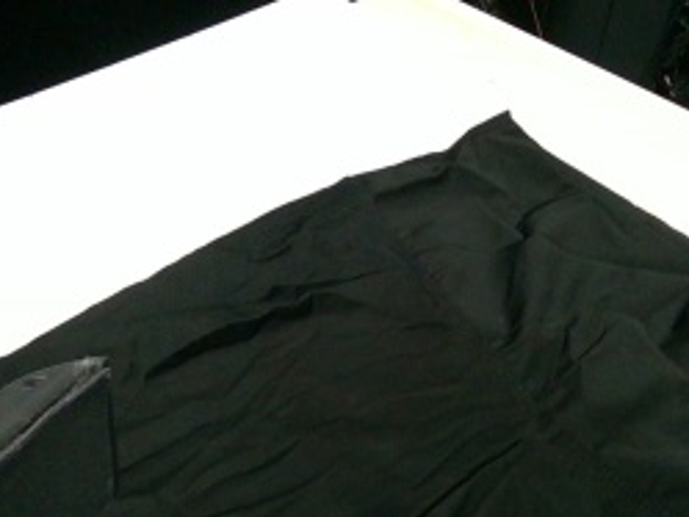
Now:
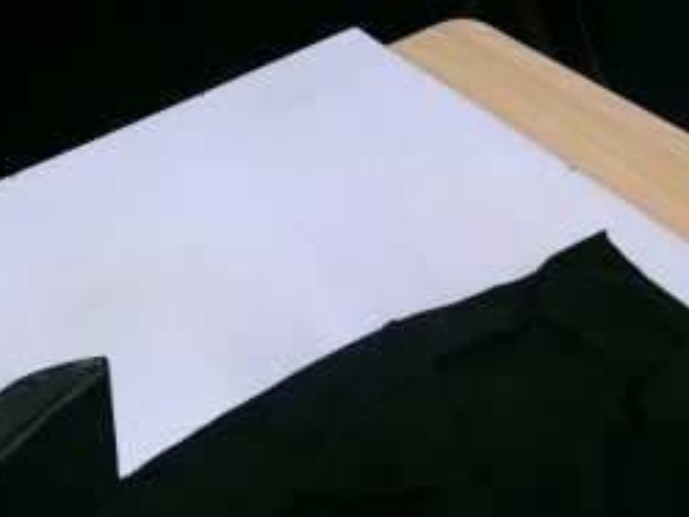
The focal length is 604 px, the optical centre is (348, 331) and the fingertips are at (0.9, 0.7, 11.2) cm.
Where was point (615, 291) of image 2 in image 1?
[514, 151]
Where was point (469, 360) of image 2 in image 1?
[402, 196]
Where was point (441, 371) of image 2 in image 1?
[380, 205]
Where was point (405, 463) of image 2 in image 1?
[353, 259]
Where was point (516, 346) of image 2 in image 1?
[438, 188]
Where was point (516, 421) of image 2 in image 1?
[436, 234]
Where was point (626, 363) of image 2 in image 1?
[522, 200]
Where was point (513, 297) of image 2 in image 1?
[437, 158]
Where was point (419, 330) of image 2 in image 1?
[365, 179]
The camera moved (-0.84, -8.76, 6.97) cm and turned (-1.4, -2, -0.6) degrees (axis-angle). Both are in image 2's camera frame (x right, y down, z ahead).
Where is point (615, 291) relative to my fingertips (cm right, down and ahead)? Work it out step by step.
Same point in image 1: (514, 151)
Lens distortion: small
Corrected for the turn = (514, 151) rotated by (1.4, 2, 0.6) degrees = (540, 135)
Parallax in y = 135 − 291 = -156 px
Pixels from centre = 135 − 331 = -196 px
Depth = (focal length × move down − pixels from centre × move ahead) / parallax = (604 × (-8.76) − (-196) × 6.97) / (-156) = (-5291.04 − (-1366.12)) / (-156) = -3924.92 / (-156) = 25.2 cm
Right of the camera = (x − centre x) × depth / focal length = (615 − 348) × 25.2 / 604 = 11.1 cm
Down from the camera = (y − centre y) × depth / focal length = (291 − 331) × 25.2 / 604 = -1.7 cm
From the fingertips = (right, down, depth) − fingertips = (11.1, -1.7, 25.2) − (0.9, 0.7, 11.2) = (10.2, -2.4, 14.0) cm
Between the fingers? no
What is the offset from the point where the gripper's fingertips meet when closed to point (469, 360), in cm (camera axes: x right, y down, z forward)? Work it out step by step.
Same point in image 1: (402, 196)
Lens distortion: small
Corrected for the turn = (402, 196) rotated by (1.4, 2, 0.6) degrees = (425, 181)
Parallax in y = 181 − 360 = -179 px
Pixels from centre = 181 − 331 = -150 px
Depth = (focal length × move down − pixels from centre × move ahead) / parallax = (604 × (-8.76) − (-150) × 6.97) / (-179) = (-5291.04 − (-1045.5)) / (-179) = -4245.54 / (-179) = 23.7 cm
Right of the camera = (x − centre x) × depth / focal length = (469 − 348) × 23.7 / 604 = 4.7 cm
Down from the camera = (y − centre y) × depth / focal length = (360 − 331) × 23.7 / 604 = 1.1 cm
From the fingertips = (right, down, depth) − fingertips = (4.7, 1.1, 23.7) − (0.9, 0.7, 11.2) = (3.8, 0.4, 12.5) cm
Between the fingers? no
